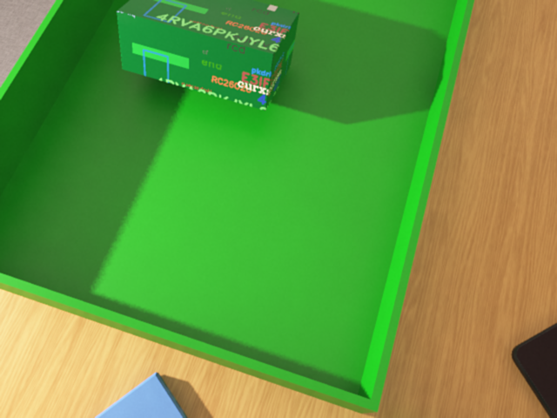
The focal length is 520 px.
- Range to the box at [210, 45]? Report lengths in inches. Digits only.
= 19.1
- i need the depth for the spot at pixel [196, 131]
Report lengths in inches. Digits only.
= 21.6
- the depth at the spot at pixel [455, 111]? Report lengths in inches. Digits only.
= 22.3
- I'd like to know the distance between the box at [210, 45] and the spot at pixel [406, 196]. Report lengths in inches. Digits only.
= 9.5
